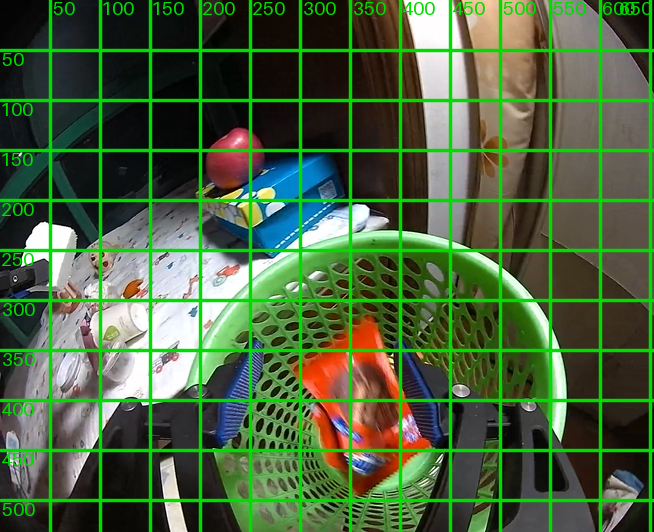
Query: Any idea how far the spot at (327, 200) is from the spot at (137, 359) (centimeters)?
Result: About 35.6 centimetres.
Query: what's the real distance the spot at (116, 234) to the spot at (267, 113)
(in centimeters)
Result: About 67.3 centimetres.
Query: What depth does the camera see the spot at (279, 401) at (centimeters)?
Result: About 25.6 centimetres.
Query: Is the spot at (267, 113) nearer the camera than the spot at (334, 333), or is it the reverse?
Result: The spot at (334, 333).
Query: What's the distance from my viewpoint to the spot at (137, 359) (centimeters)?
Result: About 25.9 centimetres.
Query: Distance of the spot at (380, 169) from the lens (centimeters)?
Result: About 29.4 centimetres.
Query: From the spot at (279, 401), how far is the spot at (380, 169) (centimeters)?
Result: About 30.5 centimetres.
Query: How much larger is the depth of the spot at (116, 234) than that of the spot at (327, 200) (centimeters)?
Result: About 27.2 centimetres.
